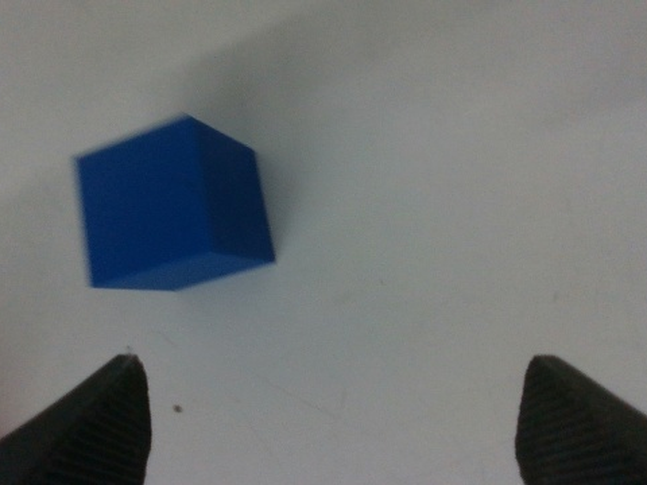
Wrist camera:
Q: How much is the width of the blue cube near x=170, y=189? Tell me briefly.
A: Around 6.6 cm across.
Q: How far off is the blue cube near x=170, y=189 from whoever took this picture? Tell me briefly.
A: Estimated at 20.6 cm.
